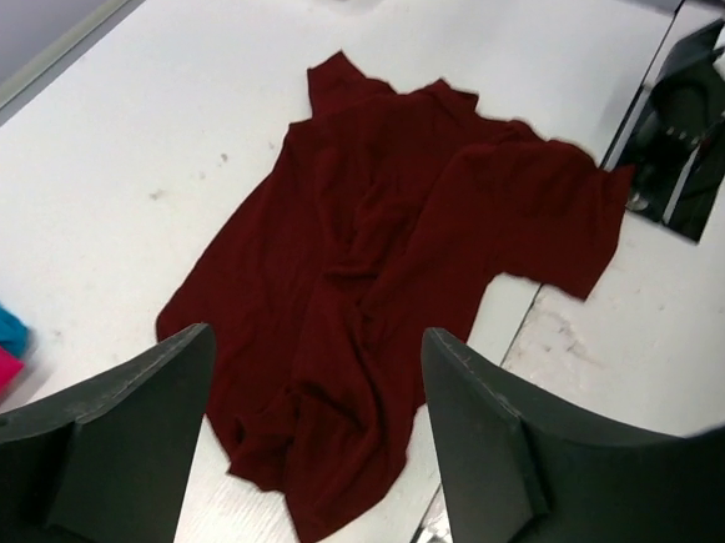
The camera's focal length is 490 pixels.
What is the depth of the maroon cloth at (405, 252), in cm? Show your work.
True span ≈ 48.6 cm
Edges: (261, 489), (487, 119)
Apparent span = sqrt((487 - 261)^2 + (489 - 119)^2) = 434 px
Distance from the camera = focal length * true span / apparent span = 490 * 48.6 / 434 = 54.9 cm
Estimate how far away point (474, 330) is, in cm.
50.3
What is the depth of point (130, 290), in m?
0.531
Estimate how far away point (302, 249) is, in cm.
54.1
